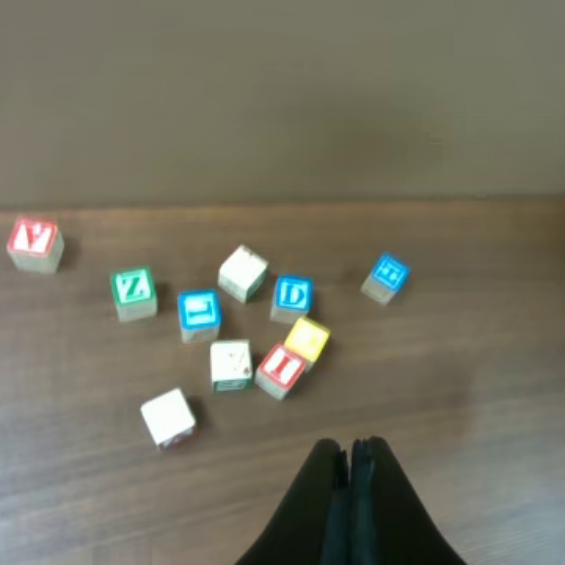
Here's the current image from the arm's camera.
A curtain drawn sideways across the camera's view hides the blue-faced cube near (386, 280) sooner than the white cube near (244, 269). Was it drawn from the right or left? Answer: Right
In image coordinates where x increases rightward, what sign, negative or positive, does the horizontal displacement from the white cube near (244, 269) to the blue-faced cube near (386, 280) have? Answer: Positive
